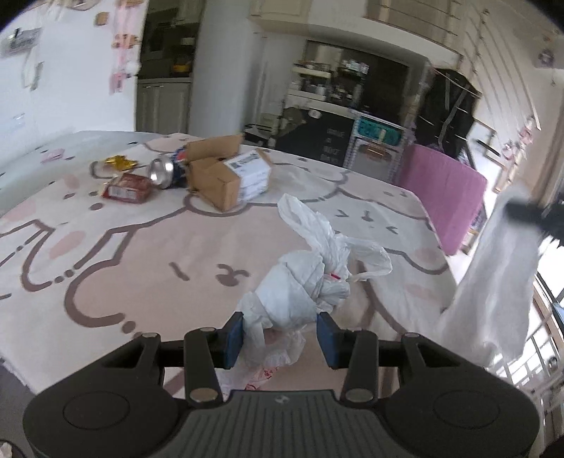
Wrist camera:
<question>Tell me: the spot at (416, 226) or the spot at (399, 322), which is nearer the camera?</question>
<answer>spot at (399, 322)</answer>
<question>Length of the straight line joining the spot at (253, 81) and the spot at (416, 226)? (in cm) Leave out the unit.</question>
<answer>227.3</answer>
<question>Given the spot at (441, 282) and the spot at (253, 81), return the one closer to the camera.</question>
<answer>spot at (441, 282)</answer>
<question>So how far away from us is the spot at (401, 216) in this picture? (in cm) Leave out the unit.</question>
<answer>49.1</answer>
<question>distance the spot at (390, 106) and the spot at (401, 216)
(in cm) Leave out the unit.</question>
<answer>204.2</answer>
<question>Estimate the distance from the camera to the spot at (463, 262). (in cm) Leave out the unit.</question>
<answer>193.5</answer>
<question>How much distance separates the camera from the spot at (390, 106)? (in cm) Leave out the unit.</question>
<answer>192.6</answer>
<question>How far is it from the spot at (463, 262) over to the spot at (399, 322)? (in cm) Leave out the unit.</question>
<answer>222.8</answer>
